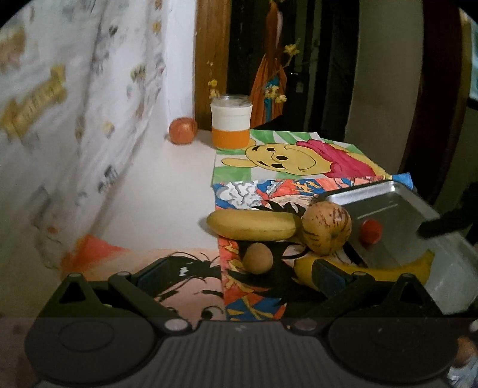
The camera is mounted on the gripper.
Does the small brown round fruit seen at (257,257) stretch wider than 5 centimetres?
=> no
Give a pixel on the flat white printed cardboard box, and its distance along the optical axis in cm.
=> not visible
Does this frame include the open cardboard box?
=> no
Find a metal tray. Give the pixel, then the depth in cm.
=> (397,203), 30 centimetres
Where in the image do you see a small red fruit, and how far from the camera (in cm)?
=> (371,231), 22 centimetres
